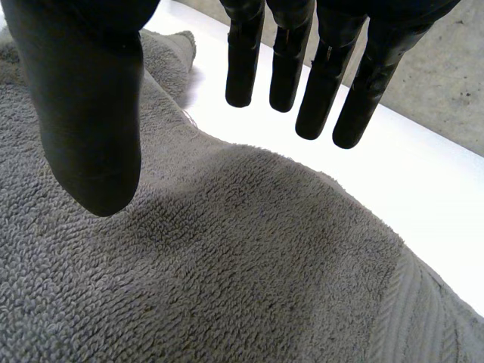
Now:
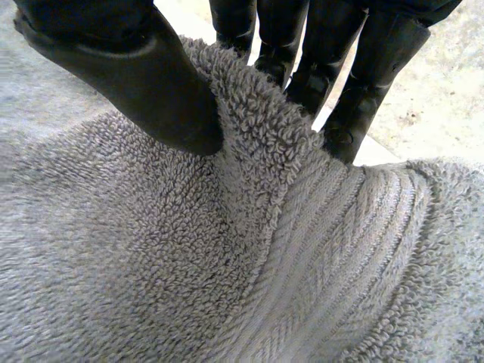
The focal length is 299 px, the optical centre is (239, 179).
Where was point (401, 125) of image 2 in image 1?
[455, 106]
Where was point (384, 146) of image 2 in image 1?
[437, 131]
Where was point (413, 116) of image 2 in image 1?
[468, 95]
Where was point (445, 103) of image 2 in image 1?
out of view
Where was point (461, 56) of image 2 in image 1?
out of view
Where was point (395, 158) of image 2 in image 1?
[451, 143]
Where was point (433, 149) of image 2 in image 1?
out of view
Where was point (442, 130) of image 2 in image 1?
out of view
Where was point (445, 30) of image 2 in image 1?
out of view
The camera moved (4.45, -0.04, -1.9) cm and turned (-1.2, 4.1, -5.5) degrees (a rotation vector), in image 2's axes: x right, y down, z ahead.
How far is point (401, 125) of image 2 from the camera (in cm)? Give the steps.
Match in image 1: (455, 106)
Lens distortion: small
Without the rotation = (455, 106) rotated by (1.2, -4.1, 5.5) degrees = (431, 122)
Disparity in x = 431 - 401 = 30 px
Pixels from centre = 431 - 239 = 192 px
Depth = (focal length * move right - pixels from centre * move ahead) / disparity = (299 * 4.45 - 192 * (-1.9)) / 30 = (1330.55 - (-364.8)) / 30 = 1695.35 / 30 = 56.5 cm
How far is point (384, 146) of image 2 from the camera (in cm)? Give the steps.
Match in image 1: (437, 131)
Lens distortion: small
Without the rotation = (437, 131) rotated by (1.2, -4.1, 5.5) degrees = (412, 144)
Disparity in x = 412 - 384 = 28 px
Pixels from centre = 412 - 239 = 173 px
Depth = (focal length * move right - pixels from centre * move ahead) / disparity = (299 * 4.45 - 173 * (-1.9)) / 28 = (1330.55 - (-328.7)) / 28 = 1659.25 / 28 = 59.3 cm
